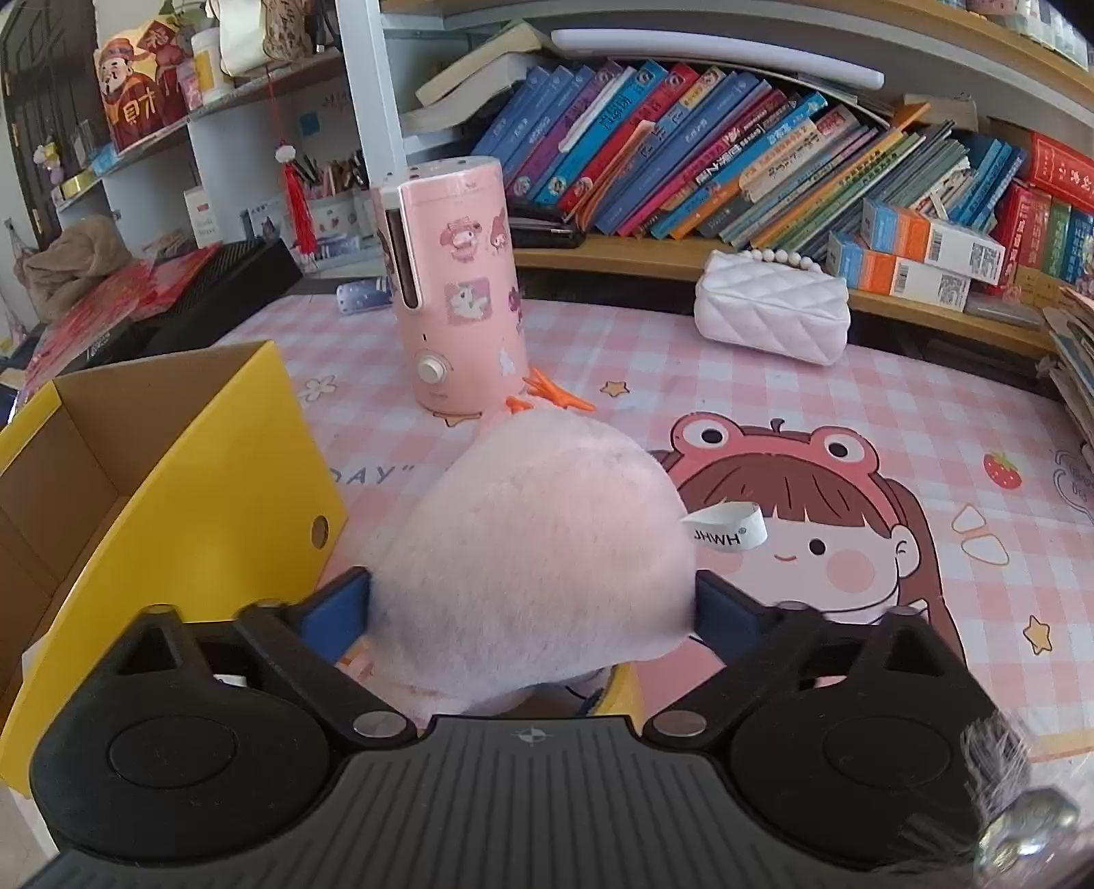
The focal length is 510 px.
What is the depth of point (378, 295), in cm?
49.2
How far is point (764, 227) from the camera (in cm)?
43.0
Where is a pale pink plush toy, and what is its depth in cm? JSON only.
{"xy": [541, 548], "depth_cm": 10.5}
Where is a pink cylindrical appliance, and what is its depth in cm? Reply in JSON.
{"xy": [455, 288], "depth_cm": 28.7}
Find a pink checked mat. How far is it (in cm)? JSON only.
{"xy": [889, 425], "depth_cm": 29.5}
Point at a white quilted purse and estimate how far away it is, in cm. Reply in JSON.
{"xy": [773, 312], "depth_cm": 33.2}
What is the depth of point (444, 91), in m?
0.413
